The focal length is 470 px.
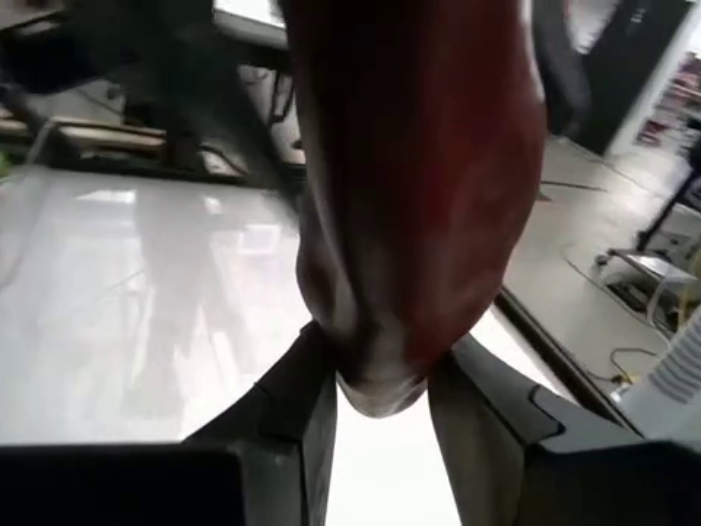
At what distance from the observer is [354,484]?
0.348 meters

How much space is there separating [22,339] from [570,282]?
3.134 m

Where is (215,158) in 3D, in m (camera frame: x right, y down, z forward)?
(-0.207, -0.159, 0.727)

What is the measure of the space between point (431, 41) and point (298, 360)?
56mm

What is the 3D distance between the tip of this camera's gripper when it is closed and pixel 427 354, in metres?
0.024

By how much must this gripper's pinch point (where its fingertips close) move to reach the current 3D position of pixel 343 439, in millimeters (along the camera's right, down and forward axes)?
(-14, 121, 271)

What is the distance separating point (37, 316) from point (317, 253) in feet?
1.337

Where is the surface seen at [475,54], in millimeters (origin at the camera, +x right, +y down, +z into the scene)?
(14, -24, 56)

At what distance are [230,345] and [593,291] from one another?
120.82 inches

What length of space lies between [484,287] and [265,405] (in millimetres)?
41

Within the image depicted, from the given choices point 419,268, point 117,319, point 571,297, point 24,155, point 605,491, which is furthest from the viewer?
point 571,297

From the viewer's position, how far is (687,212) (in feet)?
11.495

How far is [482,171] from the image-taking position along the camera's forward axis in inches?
2.60

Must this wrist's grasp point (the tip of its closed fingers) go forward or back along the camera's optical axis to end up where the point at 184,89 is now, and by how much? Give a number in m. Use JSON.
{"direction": "forward", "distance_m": 0.020}

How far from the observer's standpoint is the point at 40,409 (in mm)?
326

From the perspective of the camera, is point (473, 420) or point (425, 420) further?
point (425, 420)

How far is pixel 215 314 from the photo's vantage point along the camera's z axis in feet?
1.506

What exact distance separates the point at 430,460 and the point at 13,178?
0.563 meters

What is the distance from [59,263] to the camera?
1.505ft

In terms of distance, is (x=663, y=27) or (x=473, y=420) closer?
(x=473, y=420)

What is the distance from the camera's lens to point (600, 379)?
7.399 ft

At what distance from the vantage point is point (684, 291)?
113.92 inches

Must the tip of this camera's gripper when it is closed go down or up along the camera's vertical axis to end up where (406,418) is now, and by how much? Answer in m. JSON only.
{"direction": "down", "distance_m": 0.116}

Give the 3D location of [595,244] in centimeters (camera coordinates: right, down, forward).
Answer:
(188.3, -14.0, 370.7)

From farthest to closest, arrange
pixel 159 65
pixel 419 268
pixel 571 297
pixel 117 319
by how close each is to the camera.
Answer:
pixel 571 297
pixel 117 319
pixel 159 65
pixel 419 268

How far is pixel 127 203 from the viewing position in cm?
58.4

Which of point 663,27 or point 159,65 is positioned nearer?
point 159,65
